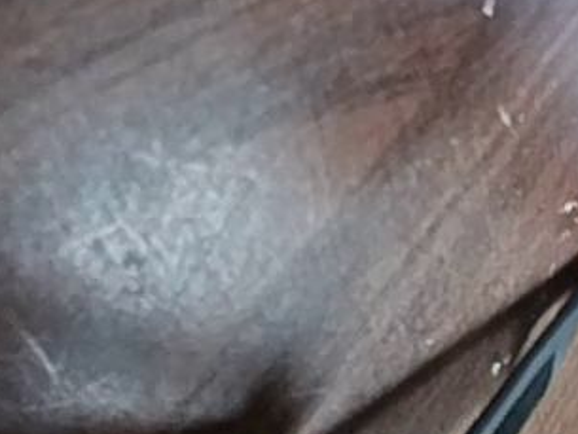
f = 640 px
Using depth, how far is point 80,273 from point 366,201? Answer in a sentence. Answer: Taking depth into account, point 80,273 and point 366,201 are 0.049 meters apart.
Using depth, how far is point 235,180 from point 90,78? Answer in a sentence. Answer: Taking depth into account, point 235,180 and point 90,78 are 0.025 meters apart.
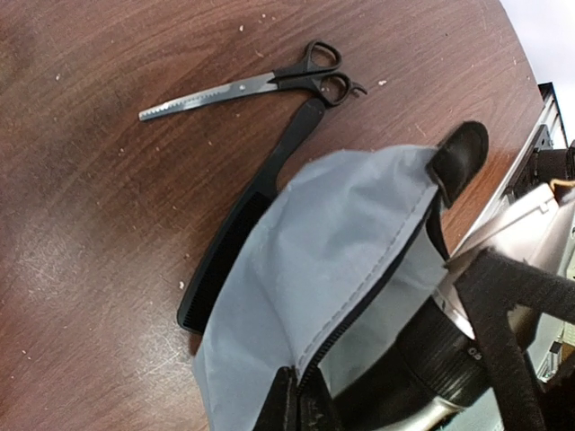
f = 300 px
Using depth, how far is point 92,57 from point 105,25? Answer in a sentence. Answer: Taking depth into account, point 92,57 and point 105,25 are 0.026 meters apart.
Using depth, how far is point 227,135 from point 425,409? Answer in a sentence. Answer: Taking depth into account, point 227,135 and point 425,409 are 0.181 meters apart.
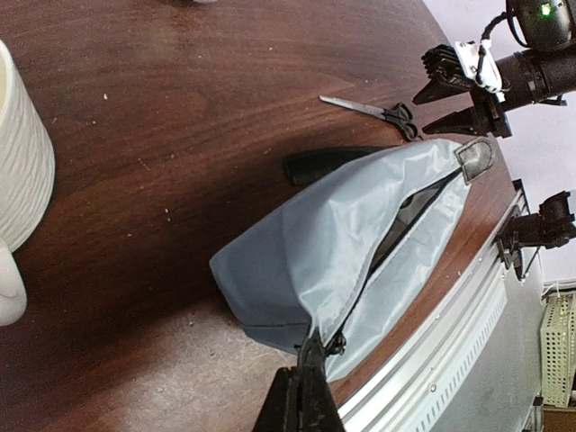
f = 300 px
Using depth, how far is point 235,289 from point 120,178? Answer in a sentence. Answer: Taking depth into account, point 235,289 and point 120,178 are 0.104 meters apart.
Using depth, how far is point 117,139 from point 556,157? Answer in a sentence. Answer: Taking depth into account, point 117,139 and point 556,157 are 0.839 meters apart.
